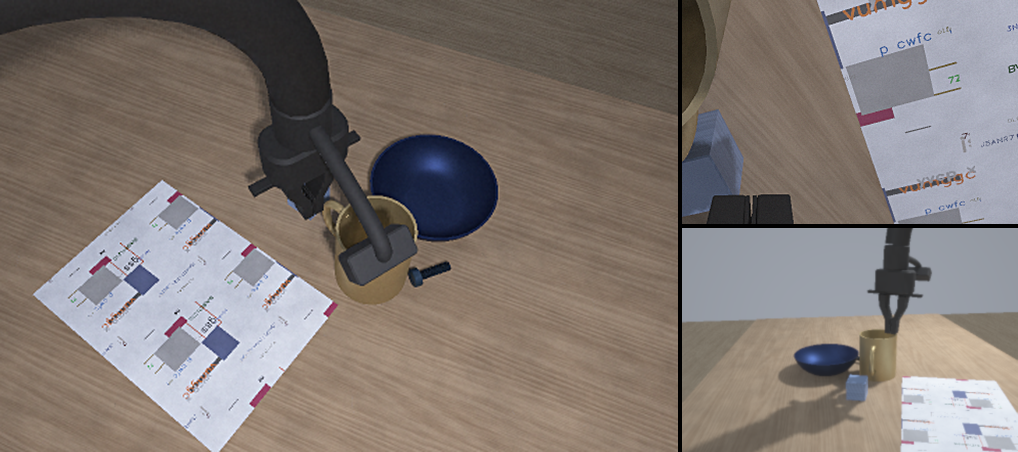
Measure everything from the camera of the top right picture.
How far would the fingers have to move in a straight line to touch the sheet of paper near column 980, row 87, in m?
0.171
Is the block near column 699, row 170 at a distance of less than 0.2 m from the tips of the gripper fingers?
yes
